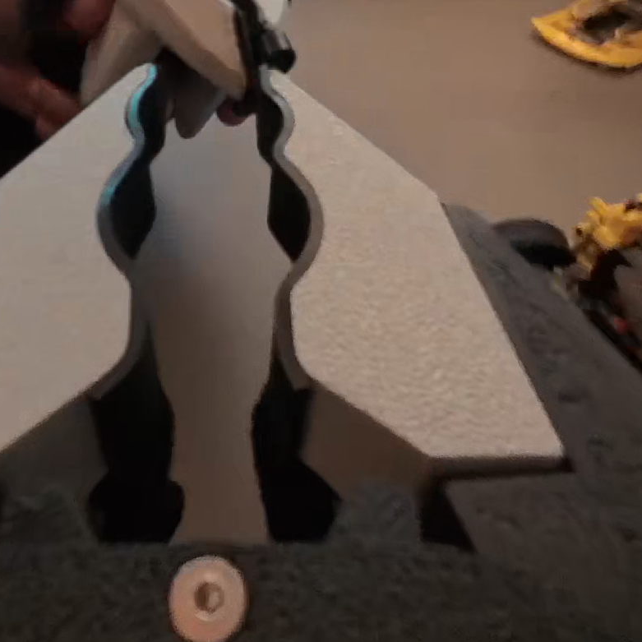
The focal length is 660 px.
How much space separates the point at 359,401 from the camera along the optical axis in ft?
0.242

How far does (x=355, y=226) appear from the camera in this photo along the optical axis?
0.092m

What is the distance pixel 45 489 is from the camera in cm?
6.3

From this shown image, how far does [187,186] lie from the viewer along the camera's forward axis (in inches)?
12.19

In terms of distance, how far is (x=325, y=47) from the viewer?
405 mm

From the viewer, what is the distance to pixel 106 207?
8.9cm
